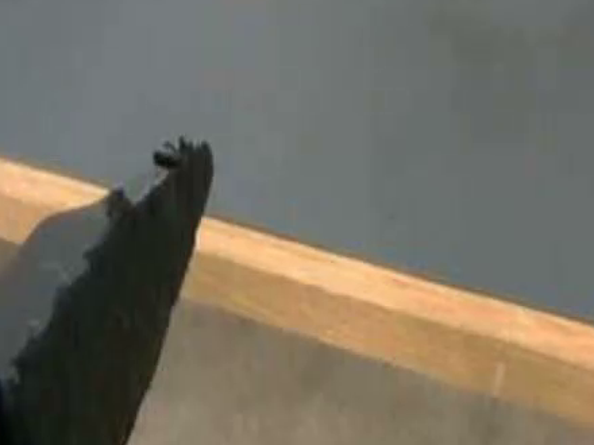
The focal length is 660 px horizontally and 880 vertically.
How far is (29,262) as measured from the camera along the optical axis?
0.101 metres

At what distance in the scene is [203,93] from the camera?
30.7 centimetres

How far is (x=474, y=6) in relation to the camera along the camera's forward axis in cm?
32.9

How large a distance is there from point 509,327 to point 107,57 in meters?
0.218

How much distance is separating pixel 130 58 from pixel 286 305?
0.136 metres

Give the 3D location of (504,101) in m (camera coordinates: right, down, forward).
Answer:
(0.093, -0.041, 0.281)

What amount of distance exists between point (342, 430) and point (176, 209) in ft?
3.314

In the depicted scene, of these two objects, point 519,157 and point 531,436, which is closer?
point 519,157

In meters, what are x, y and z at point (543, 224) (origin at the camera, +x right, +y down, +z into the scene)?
(0.093, 0.001, 0.237)

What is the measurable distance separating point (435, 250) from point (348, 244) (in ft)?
0.105

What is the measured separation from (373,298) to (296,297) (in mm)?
30

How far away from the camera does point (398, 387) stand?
110.9 cm

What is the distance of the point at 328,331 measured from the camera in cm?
24.4

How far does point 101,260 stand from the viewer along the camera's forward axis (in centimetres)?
10.1

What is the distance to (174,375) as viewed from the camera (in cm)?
122.2

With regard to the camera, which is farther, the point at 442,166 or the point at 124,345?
the point at 442,166

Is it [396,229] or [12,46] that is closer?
[396,229]

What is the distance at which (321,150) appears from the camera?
277 millimetres

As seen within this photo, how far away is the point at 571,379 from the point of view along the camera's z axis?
0.208m

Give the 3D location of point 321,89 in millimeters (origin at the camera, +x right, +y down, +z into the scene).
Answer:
(12, -46, 300)

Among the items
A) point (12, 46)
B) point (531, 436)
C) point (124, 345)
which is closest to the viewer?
point (124, 345)

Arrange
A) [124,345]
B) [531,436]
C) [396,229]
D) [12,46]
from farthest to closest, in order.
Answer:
[531,436] → [12,46] → [396,229] → [124,345]

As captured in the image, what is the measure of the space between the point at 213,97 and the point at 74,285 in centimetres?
21.5
